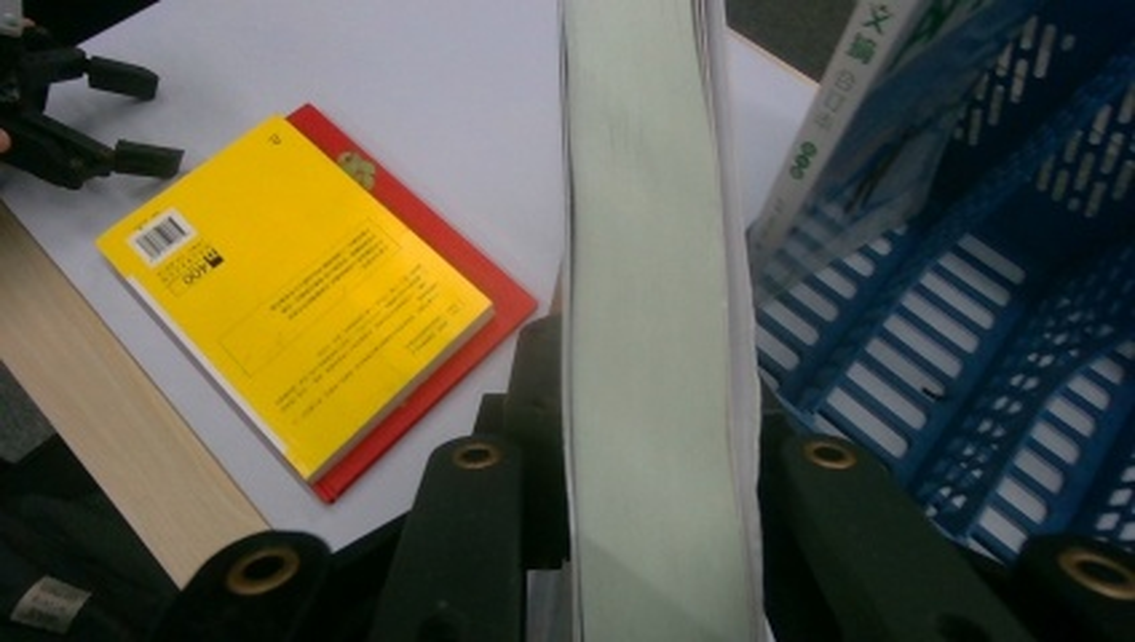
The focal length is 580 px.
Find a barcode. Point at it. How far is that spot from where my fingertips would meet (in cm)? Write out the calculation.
Where the fingertips would meet: pixel (612, 355), depth ≈ 11.2 cm
Barcode: pixel (167, 231), depth ≈ 37.4 cm
Ahead = object depth − fingertip depth = 37.4 − 11.2 = 26.2 cm
Right of the fingertips ≈ -26.7 cm
Down from the fingertips ≈ -6.5 cm
Distance = √(ahead² + right² + down²) = √(26.2² + (-26.7)² + (-6.5)²) = 38.0 cm
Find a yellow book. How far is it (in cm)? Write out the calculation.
Position in the image: (314, 303)
Edges: (201, 364), (379, 201)
Size in pixels = √((379 − 201)² + (364 − 201)²) = 241 px
Actual size ≈ 14.5 cm
Distance = focal length × actual size / size in pixels = 580 × 14.5 / 241 = 34.9 cm
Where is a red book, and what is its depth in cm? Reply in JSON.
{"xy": [515, 303], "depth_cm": 38.0}
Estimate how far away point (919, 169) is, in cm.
38.6
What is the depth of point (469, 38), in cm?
48.1
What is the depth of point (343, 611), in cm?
6.3
